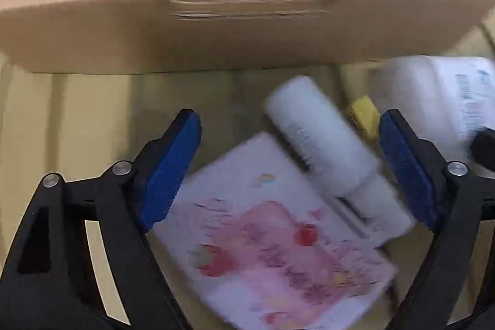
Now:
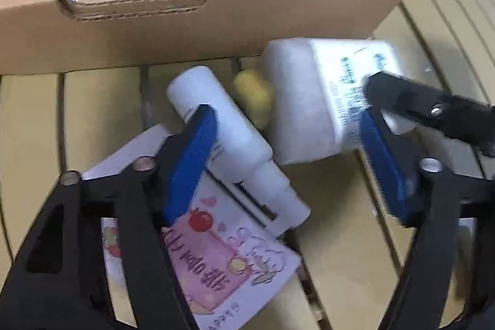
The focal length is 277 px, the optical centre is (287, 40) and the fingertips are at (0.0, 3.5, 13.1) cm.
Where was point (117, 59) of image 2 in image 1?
[204, 62]
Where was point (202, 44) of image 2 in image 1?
[303, 51]
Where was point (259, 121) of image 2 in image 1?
[370, 135]
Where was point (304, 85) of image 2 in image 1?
[426, 102]
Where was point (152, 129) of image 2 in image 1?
[256, 139]
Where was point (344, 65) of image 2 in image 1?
[458, 82]
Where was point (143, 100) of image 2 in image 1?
[234, 108]
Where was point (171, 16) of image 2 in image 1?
[281, 19]
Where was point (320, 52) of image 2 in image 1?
[442, 70]
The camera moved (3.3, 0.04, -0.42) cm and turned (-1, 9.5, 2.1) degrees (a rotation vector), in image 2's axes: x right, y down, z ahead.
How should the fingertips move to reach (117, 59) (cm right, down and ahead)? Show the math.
Same point in image 1: (204, 62)
Lens distortion: too large to triangulate
Depth ≈ 13.6 cm
Right of the camera ≈ -9.7 cm
Down from the camera ≈ 1.1 cm
From the fingertips = (right, down, depth) - fingertips = (-9.7, 1.1, 13.6) - (0.0, 3.5, 13.1) = (-9.7, -2.4, 0.5) cm
If I closed now, would that point be between the fingertips? no
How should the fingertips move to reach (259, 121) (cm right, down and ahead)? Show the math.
Same point in image 1: (370, 135)
Lens distortion: too large to triangulate
Depth ≈ 13.6 cm
Right of the camera = (x - centre x) · depth / focal length = (259 - 287) · 13.6 / 277 = -1.4 cm
Down from the camera = (y - centre y) · depth / focal length = (121 - 40) · 13.6 / 277 = 4.0 cm
From the fingertips = (right, down, depth) - fingertips = (-1.4, 4.0, 13.6) - (0.0, 3.5, 13.1) = (-1.4, 0.5, 0.5) cm
If I closed now, would that point be between the fingertips? yes
